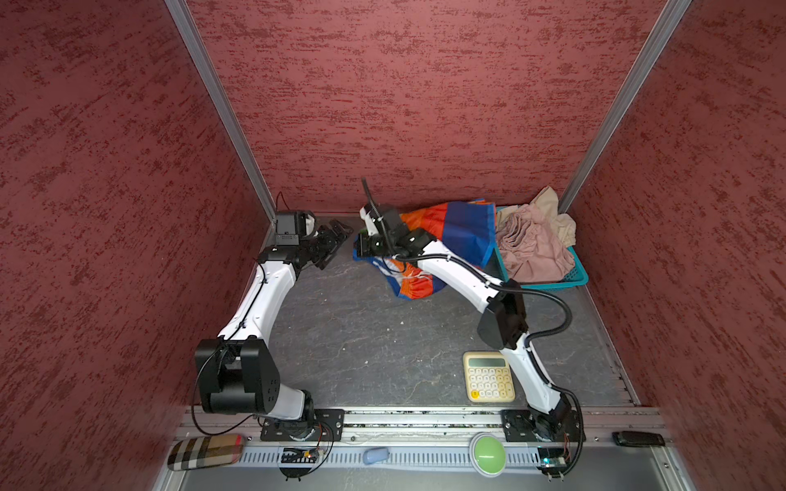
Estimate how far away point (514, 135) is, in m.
1.003
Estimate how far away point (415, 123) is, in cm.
96.0
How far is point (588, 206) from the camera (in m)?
1.095
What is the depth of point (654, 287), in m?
0.802
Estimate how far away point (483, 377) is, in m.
0.809
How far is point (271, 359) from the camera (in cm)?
46.1
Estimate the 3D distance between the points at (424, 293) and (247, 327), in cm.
60.9
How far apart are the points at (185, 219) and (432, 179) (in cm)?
79.4
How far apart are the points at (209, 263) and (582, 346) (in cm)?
114.0
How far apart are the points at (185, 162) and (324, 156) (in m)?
0.419
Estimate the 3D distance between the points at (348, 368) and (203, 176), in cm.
68.6
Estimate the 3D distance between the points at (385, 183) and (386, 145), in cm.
16.8
